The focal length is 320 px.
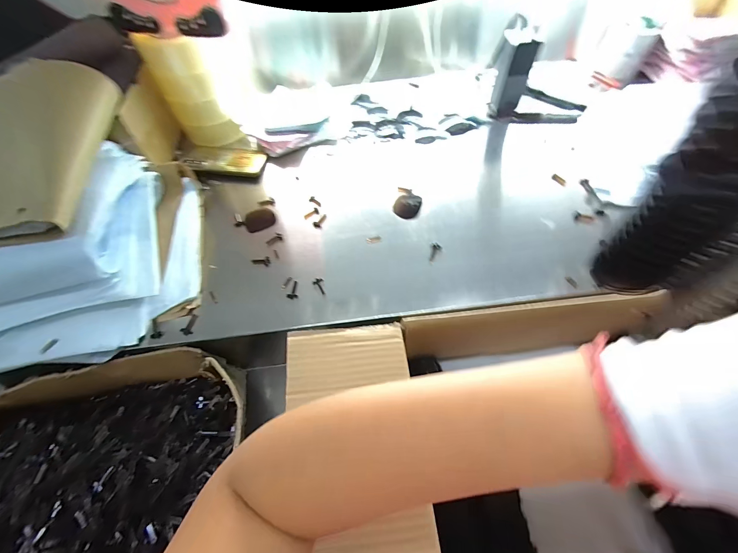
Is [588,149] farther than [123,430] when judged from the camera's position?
Yes

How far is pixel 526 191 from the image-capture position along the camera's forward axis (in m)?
0.566

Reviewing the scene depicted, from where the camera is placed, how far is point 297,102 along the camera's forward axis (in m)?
0.703

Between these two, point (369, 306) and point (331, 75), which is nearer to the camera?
point (369, 306)

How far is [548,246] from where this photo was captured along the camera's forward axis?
487 millimetres

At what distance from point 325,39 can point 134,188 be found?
614 millimetres

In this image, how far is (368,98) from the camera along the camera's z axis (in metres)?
0.731

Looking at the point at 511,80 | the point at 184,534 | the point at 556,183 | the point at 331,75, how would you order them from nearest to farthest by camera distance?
the point at 184,534 < the point at 556,183 < the point at 511,80 < the point at 331,75

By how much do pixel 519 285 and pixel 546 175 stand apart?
248 mm

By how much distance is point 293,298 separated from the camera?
1.537 ft

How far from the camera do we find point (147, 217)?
0.488 meters

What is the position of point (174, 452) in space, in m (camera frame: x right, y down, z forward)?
(-0.264, 0.239, 0.443)

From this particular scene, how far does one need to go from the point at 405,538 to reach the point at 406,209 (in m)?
0.427

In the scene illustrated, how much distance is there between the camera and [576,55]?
77.6 cm

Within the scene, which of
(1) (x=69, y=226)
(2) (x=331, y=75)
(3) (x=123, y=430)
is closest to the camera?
(1) (x=69, y=226)

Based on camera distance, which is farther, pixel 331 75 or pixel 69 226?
pixel 331 75

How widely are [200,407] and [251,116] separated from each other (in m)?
0.540

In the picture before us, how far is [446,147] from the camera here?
62.6 centimetres

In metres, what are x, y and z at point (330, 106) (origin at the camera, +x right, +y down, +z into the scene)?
(-0.083, -0.372, 0.714)

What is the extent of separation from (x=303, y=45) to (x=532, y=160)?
0.616 meters

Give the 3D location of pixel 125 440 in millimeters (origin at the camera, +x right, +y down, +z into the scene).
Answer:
(-330, 223, 443)

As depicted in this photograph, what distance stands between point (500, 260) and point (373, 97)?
0.494 metres

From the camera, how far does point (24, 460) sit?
0.447 m
